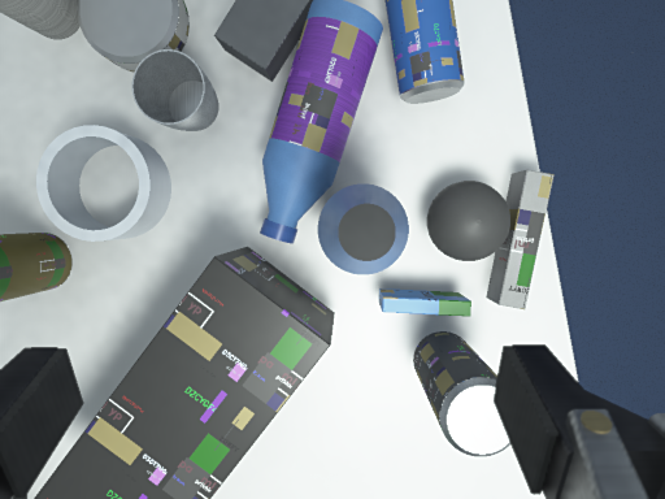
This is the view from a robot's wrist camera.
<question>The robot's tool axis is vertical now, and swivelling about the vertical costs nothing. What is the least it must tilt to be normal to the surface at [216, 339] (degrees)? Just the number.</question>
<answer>0</answer>
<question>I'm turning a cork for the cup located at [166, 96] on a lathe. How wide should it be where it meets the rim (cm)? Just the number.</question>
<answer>5.4</answer>
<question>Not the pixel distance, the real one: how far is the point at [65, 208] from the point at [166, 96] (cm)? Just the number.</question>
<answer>12.9</answer>
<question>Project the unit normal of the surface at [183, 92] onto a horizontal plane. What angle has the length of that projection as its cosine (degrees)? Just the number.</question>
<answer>89</answer>
